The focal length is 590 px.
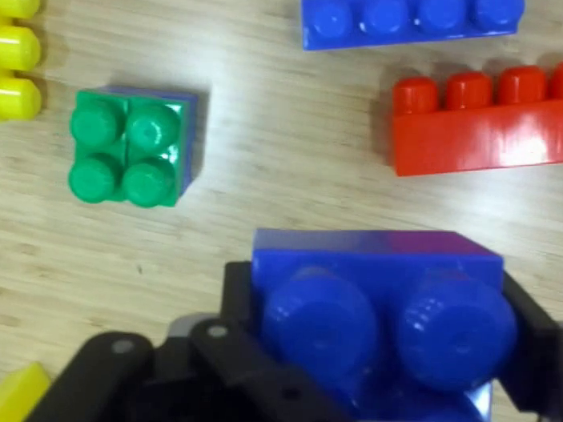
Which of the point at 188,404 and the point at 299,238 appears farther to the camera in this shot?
the point at 299,238

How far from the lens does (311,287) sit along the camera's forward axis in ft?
0.423

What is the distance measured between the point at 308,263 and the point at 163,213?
295 mm

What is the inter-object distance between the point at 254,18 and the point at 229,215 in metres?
0.135

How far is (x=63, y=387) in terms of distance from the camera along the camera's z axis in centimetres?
9.9

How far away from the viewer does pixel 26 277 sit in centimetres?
44.2

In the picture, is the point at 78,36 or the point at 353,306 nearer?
the point at 353,306

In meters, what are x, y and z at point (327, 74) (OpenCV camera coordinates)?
(0.030, -0.090, 0.390)

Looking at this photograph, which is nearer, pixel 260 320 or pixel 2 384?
pixel 260 320

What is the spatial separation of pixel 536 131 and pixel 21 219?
0.356 metres

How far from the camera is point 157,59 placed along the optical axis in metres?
0.391

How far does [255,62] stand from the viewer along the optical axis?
38.9 centimetres

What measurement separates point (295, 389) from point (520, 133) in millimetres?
311

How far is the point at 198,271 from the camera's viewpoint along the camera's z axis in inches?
17.14

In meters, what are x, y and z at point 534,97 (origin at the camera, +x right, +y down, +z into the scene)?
(0.151, -0.068, 0.358)

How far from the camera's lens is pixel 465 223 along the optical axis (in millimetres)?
416

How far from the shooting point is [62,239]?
43.2 centimetres
